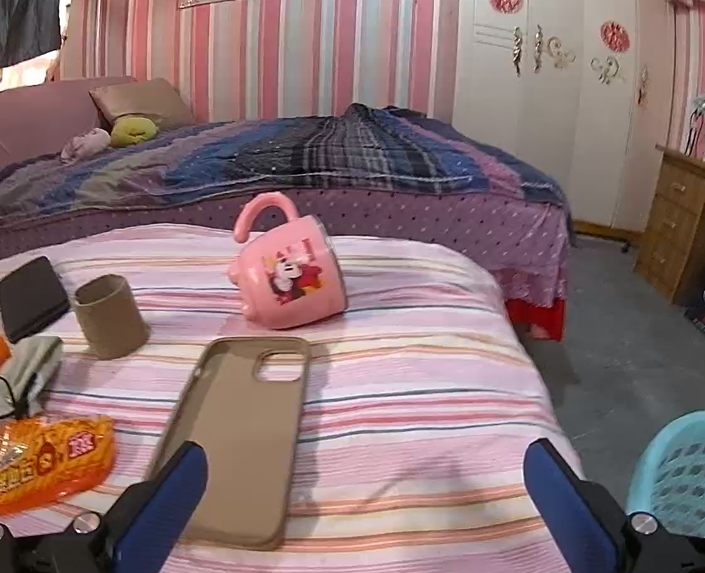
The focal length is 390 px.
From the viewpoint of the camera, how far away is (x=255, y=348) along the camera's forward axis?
261mm

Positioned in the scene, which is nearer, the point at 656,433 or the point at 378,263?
the point at 378,263

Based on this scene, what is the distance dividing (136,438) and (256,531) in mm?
96

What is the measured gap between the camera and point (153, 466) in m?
0.165

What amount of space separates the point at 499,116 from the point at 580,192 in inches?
28.23

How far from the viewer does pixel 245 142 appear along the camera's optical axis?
1.105 meters

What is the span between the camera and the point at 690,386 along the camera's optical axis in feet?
2.963

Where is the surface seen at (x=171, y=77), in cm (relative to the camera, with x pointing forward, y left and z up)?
(238.8, 135.6, 161.3)

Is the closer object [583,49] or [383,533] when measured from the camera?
[383,533]

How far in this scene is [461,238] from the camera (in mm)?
837

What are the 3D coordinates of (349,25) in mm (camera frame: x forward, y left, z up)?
(2247, 35, 1820)

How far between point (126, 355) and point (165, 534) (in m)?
0.219

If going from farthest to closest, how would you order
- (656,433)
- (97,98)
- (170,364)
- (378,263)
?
(97,98), (656,433), (378,263), (170,364)

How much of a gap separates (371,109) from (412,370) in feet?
8.337

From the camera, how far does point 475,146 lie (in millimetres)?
1142

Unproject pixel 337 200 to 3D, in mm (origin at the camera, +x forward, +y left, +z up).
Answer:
(817, 33, 185)

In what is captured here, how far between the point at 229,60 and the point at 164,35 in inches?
24.15

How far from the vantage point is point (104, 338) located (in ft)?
0.787

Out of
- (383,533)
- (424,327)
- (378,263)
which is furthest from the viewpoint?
(378,263)

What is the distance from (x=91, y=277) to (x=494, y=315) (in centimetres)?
40.2

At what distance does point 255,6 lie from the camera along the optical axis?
2.167m

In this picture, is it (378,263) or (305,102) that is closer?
(378,263)

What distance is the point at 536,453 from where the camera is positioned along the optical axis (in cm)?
9.7
